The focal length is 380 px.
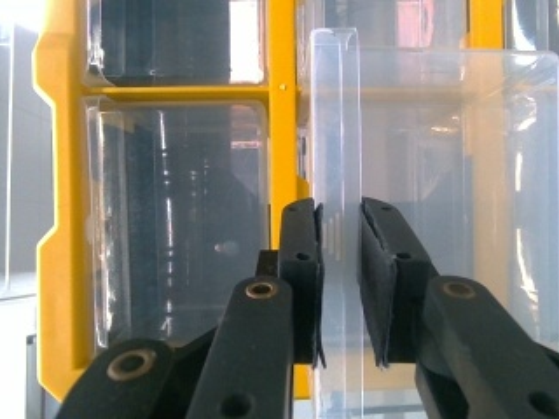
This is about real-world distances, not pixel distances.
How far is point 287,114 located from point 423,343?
121 mm

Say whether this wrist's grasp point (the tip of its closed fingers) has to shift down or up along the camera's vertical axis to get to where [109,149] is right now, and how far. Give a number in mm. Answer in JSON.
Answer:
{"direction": "up", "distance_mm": 35}

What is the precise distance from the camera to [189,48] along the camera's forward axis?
0.18m

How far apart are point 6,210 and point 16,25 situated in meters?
0.75

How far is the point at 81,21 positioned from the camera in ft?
0.55

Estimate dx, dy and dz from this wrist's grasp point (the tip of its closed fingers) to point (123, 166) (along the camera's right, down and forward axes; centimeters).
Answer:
(-8.8, -2.7, 6.7)

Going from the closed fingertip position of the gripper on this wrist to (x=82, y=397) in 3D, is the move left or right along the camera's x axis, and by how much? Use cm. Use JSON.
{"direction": "left", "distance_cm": 4.2}

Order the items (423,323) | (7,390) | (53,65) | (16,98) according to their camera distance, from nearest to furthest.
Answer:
(423,323) < (53,65) < (7,390) < (16,98)

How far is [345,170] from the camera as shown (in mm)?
92

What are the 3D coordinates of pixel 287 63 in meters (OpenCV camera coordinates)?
(0.004, -0.066, 0.170)

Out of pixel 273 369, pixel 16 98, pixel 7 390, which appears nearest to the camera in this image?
pixel 273 369

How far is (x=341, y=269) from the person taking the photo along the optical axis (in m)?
0.09

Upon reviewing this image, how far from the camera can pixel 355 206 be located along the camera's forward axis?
92mm

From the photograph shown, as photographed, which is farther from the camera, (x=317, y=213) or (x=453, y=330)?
(x=317, y=213)

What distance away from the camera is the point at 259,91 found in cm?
17.3

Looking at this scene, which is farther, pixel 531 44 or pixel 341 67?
pixel 531 44

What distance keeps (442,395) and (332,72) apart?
74 mm

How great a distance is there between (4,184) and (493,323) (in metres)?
1.94

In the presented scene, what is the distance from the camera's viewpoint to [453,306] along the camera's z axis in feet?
0.22

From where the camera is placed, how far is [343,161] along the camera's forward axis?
0.302ft

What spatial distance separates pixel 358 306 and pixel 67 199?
0.437 ft

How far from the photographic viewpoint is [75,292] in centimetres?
16.3

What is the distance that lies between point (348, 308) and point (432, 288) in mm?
24

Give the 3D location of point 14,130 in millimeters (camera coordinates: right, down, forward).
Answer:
(-1077, -325, 1590)

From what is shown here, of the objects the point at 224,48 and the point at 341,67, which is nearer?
the point at 341,67

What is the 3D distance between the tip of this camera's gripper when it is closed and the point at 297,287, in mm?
38

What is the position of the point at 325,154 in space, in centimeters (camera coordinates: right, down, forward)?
(1.1, -1.3, 9.2)
